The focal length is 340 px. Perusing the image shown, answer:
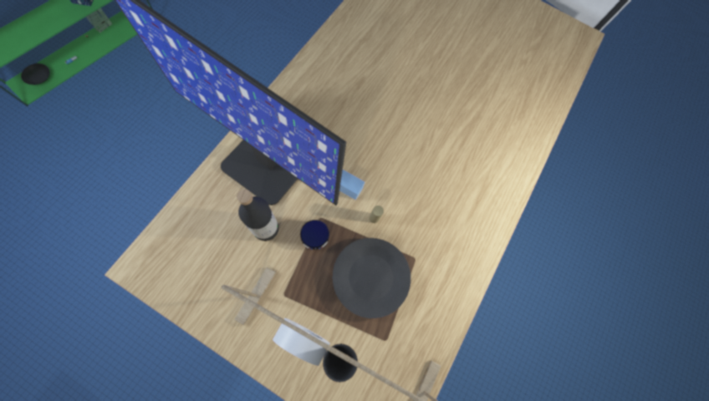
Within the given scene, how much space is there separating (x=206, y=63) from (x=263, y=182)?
1.461 ft

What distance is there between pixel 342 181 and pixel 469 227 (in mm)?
424

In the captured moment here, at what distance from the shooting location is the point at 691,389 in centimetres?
174.0

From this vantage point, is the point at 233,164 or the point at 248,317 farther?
the point at 233,164

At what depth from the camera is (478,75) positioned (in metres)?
1.263

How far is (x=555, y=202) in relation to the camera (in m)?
2.002

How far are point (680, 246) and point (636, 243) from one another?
0.274m

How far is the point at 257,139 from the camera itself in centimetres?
85.4

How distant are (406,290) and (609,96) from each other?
2.241 m

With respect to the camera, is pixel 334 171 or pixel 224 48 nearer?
pixel 334 171

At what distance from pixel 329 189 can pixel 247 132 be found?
0.253 m

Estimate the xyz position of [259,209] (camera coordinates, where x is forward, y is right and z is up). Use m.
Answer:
(0.803, -0.223, -0.021)

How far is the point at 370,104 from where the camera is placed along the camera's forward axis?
3.883 ft

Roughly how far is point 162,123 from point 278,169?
1.265 m

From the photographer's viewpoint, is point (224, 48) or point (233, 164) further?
point (224, 48)

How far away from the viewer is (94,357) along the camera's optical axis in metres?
1.553

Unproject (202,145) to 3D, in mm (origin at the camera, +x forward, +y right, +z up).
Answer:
(1918, -851, 307)

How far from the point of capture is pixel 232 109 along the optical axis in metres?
0.775

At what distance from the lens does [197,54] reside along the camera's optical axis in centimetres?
64.4

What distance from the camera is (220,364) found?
5.209ft

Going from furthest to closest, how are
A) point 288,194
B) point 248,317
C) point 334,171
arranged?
1. point 288,194
2. point 248,317
3. point 334,171

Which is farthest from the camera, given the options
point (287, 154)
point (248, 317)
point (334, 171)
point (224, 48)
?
point (224, 48)

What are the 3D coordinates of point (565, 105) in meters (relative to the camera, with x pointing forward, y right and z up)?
(1.255, 0.774, 0.348)
